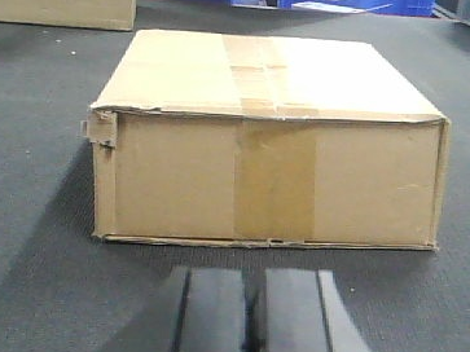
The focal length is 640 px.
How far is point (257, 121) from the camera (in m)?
0.393
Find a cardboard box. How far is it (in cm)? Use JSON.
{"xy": [268, 141], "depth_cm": 39.9}
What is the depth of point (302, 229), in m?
0.422
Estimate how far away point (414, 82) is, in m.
0.848
